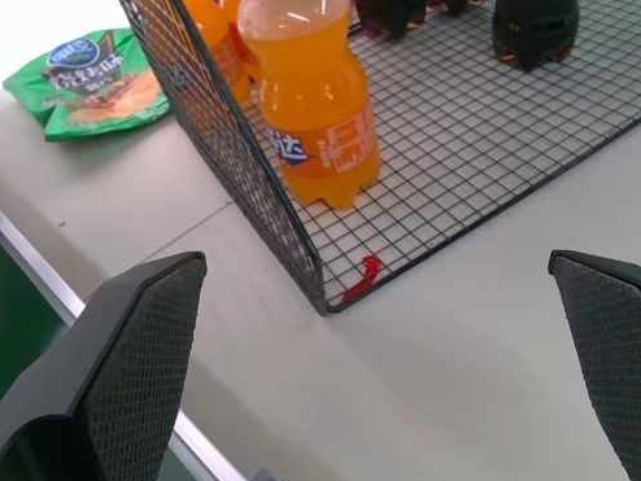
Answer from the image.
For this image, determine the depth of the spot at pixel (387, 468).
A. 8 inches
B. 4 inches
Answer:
A
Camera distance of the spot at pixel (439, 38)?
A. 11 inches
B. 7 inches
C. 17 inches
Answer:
C
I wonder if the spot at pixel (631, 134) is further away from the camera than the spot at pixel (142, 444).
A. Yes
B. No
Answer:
A
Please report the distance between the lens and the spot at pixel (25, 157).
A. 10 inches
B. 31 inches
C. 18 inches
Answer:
C
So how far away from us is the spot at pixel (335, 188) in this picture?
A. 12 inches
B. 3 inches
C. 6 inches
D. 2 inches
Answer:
A
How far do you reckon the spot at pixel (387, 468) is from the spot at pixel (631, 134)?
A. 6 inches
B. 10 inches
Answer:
B
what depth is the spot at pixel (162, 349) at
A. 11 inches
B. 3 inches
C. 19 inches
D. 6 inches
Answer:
B
